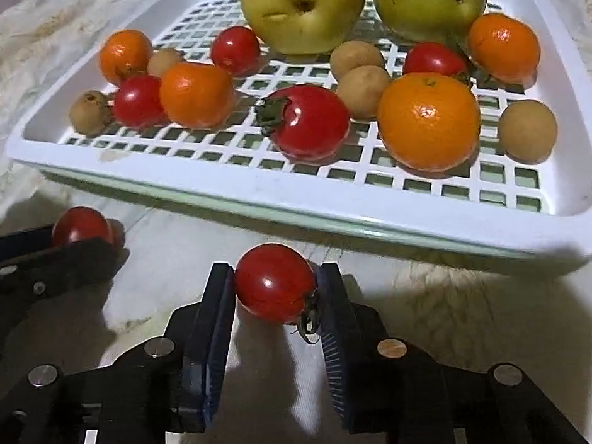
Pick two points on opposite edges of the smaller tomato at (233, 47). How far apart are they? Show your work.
True span ~ 3.1 cm
Endpoints: (216, 36), (260, 64)
Apparent span = sqrt((260 - 216)**2 + (64 - 36)**2) = 52 px
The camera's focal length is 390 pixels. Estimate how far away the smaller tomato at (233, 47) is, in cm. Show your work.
Depth = focal length * true span / apparent span = 390 * 3.1 / 52 = 23.2 cm
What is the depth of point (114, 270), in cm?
15.7
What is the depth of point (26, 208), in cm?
20.2
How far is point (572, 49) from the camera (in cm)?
14.6
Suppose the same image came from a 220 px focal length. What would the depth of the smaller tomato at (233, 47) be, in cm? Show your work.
Depth = focal length * true span / apparent span = 220 * 3.1 / 52 = 13.1 cm
